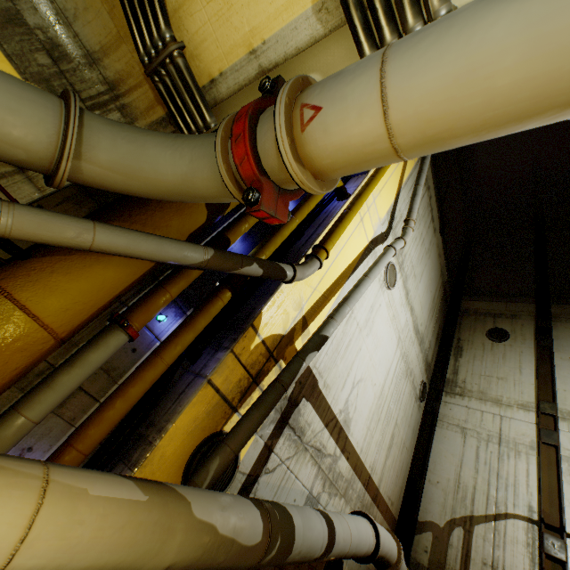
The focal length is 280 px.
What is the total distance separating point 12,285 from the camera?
1993 mm

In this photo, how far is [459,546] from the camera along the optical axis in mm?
8156

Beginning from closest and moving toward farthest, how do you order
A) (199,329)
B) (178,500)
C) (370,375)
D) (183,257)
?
(178,500), (183,257), (199,329), (370,375)

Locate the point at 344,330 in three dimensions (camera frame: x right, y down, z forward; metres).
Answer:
(1.27, 0.99, 6.12)

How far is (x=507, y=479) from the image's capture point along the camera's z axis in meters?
8.84

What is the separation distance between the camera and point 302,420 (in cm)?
498

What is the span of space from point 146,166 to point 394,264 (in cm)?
746

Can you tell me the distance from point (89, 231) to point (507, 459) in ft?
41.7

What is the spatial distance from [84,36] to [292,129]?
7.33 feet

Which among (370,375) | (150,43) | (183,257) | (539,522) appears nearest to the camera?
(150,43)

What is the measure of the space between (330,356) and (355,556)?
2920 millimetres

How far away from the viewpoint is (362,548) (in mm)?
4078

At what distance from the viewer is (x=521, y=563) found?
24.5ft

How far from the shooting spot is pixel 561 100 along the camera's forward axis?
98 centimetres

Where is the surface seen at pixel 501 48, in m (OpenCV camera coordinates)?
(0.73, -0.79, 0.95)

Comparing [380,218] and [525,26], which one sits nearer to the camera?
[525,26]

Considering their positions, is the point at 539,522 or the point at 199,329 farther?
the point at 539,522

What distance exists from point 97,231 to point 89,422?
1760 millimetres

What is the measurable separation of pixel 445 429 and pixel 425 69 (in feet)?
41.2

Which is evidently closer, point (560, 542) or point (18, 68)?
point (18, 68)

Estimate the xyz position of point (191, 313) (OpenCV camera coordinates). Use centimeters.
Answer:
(-113, 34, 346)

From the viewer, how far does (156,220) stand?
106 inches

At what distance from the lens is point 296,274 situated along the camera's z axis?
4.06 m
